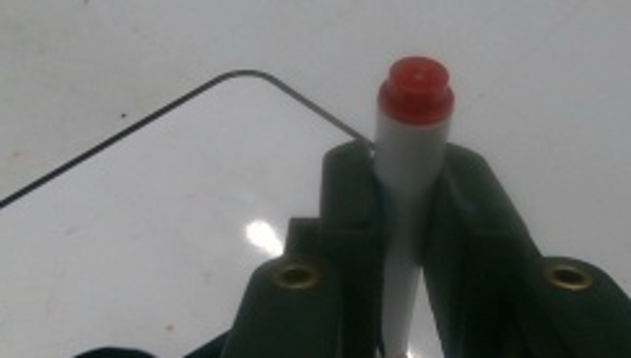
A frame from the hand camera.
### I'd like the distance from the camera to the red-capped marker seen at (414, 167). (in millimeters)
Maybe 89 mm.

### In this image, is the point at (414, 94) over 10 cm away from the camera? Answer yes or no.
no

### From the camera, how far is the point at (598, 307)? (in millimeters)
Roughly 64 mm from the viewpoint.

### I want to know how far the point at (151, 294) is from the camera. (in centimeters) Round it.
19 cm, roughly.

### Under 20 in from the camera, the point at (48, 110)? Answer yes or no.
yes

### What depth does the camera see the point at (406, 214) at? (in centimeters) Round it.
The depth is 9 cm.

